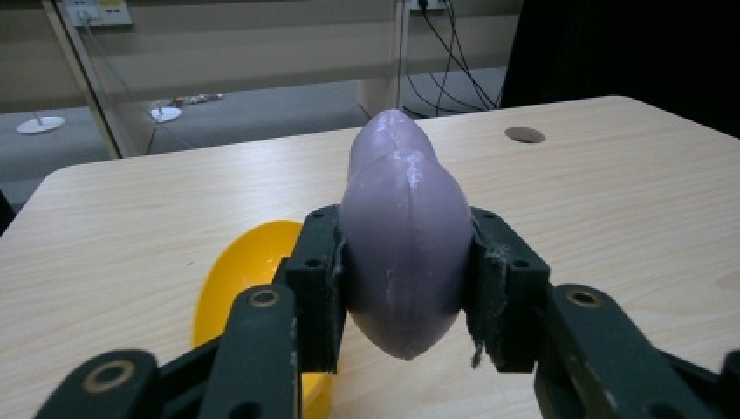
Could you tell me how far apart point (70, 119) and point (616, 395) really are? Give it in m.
approximately 2.919 m
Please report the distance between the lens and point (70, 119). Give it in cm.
approximately 225.2 cm
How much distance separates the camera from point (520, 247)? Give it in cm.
approximately 8.0 cm
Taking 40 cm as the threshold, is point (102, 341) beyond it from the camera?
nope
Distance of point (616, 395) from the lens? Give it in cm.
approximately 4.8 cm
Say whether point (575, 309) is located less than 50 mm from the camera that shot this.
nope
